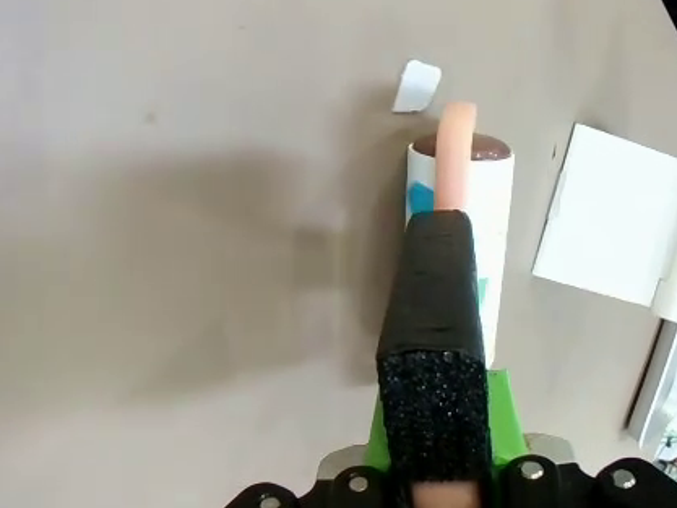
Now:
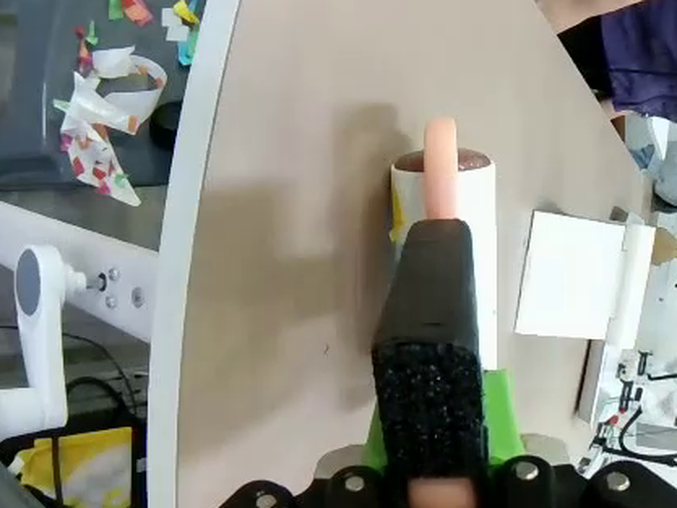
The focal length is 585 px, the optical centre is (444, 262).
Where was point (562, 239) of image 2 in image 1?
[607, 162]
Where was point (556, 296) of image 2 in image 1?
[592, 235]
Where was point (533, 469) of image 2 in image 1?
on the gripper
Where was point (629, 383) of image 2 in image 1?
out of view
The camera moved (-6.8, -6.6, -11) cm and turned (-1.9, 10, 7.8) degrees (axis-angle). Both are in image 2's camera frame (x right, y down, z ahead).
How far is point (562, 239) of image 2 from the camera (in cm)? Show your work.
Match in image 1: (607, 162)
Lens distortion: small
Corrected for the turn = (607, 162) rotated by (1.9, -10, -7.8) degrees = (486, 131)
Shift in y = 131 - 239 = -108 px
Pixels from centre = 131 - 262 = -131 px
Depth = (focal length * move down - pixels from centre * move ahead) / shift = (585 * (-6.6) - (-131) * (-11)) / (-108) = (-3861 - 1441) / (-108) = -5302 / (-108) = 49.1 cm
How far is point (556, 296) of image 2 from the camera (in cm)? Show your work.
Match in image 1: (592, 235)
Lens distortion: small
Corrected for the turn = (592, 235) rotated by (1.9, -10, -7.8) degrees = (481, 204)
Shift in y = 204 - 296 = -92 px
Pixels from centre = 204 - 262 = -58 px
Depth = (focal length * move down - pixels from centre * move ahead) / shift = (585 * (-6.6) - (-58) * (-11)) / (-92) = (-3861 - 638) / (-92) = -4499 / (-92) = 48.9 cm
